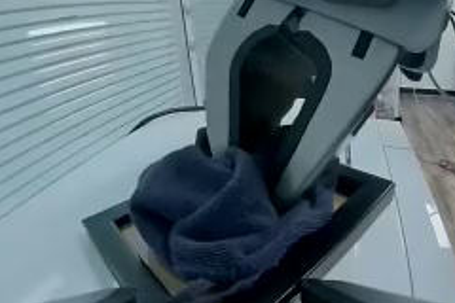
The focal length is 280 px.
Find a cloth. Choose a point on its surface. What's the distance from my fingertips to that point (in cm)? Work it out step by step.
Where the fingertips would meet: pixel (231, 267), depth ~ 11.0 cm
Cloth: pixel (213, 211), depth ~ 11.7 cm
Forward = object depth - fingertip depth = 11.7 - 11.0 = 0.7 cm
Right of the fingertips ~ -0.7 cm
Down from the fingertips ~ -2.2 cm
Distance = sqrt(forward**2 + right**2 + down**2) = sqrt(0.7**2 + (-0.7)**2 + (-2.2)**2) = 2.4 cm
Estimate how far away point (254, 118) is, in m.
0.163
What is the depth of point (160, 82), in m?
0.702
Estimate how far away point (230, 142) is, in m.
0.153
